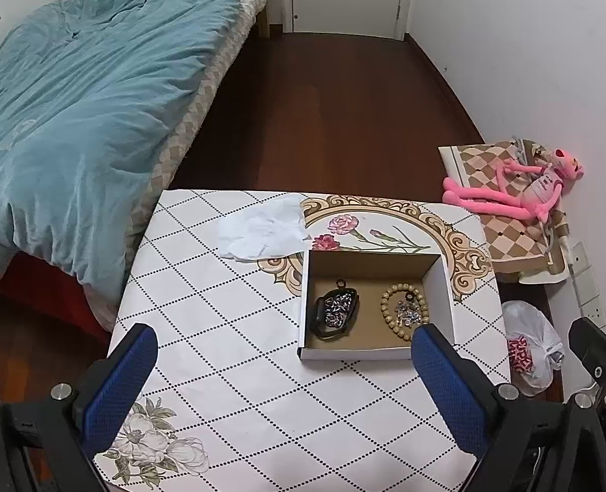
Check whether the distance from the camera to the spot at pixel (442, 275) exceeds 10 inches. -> Yes
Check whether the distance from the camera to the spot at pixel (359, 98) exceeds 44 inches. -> Yes
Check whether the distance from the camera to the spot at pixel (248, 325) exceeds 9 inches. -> Yes
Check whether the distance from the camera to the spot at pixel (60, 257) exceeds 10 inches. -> Yes
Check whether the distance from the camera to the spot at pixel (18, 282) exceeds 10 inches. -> Yes
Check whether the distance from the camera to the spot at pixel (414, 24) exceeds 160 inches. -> No
